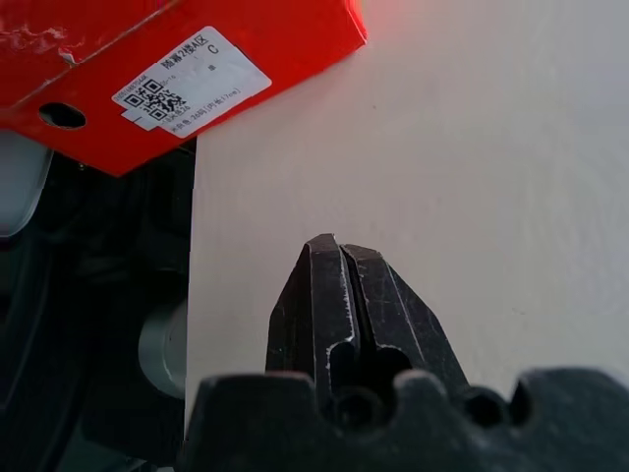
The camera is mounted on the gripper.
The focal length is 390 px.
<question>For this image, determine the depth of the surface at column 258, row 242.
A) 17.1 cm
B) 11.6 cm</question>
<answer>A</answer>
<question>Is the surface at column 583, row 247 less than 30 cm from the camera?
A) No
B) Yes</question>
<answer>B</answer>
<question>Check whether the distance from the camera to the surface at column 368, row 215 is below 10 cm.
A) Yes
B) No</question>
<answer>B</answer>
